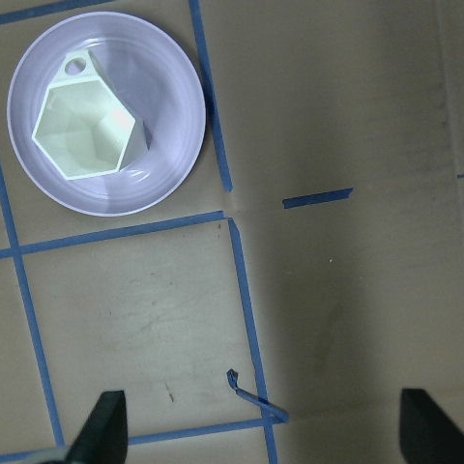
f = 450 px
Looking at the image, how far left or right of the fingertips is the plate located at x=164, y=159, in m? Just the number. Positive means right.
-0.082

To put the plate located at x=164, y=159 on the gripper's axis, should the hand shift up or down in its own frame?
up

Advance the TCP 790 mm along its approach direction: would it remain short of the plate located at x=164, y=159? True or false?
false

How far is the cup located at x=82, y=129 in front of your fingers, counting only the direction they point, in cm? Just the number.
30.0

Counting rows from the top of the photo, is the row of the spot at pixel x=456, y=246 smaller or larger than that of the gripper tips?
smaller

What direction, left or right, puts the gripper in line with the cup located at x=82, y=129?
left

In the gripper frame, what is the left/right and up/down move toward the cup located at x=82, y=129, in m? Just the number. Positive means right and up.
(-0.160, 0.131)

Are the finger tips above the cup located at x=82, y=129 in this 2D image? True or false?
false

